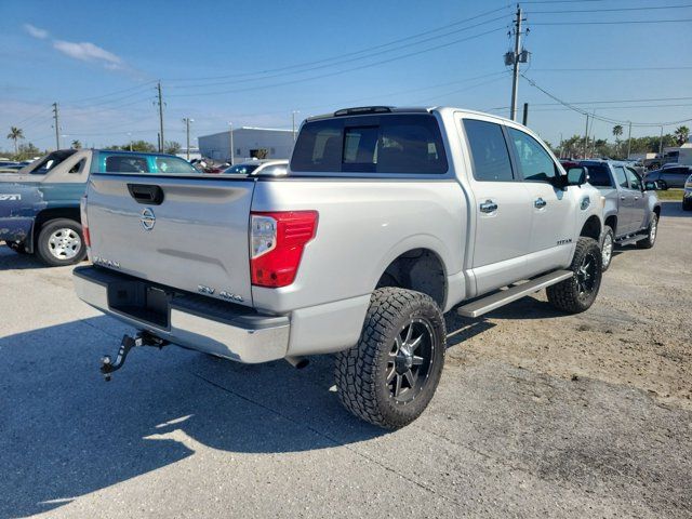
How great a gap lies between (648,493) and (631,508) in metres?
0.18

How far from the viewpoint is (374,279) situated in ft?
9.27

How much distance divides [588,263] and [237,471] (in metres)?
4.55

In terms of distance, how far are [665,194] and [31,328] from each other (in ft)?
102

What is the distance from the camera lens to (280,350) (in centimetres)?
243

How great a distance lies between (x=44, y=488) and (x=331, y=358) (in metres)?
2.32

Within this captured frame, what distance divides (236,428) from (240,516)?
2.74 feet

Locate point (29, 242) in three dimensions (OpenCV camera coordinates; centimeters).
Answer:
(-490, -26, 783)

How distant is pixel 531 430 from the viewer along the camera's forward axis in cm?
313

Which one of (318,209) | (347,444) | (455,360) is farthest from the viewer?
(455,360)

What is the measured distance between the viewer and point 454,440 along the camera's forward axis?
3018mm

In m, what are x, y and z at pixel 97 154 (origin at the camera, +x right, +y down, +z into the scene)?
(-4.09, -1.74, 8.32)

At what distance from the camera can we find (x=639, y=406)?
3.47 m

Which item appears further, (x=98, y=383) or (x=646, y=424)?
(x=98, y=383)

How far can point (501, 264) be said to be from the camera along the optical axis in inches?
160

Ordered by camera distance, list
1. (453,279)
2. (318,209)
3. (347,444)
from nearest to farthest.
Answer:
(318,209) → (347,444) → (453,279)

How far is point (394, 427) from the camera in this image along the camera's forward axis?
304 centimetres

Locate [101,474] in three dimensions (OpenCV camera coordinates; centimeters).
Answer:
(-130, 114, 267)

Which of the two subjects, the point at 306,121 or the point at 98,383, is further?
the point at 306,121

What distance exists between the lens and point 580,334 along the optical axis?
4965 mm

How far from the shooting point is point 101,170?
26.7 feet

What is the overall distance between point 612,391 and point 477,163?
76.7 inches

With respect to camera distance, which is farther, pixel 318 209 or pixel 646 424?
pixel 646 424
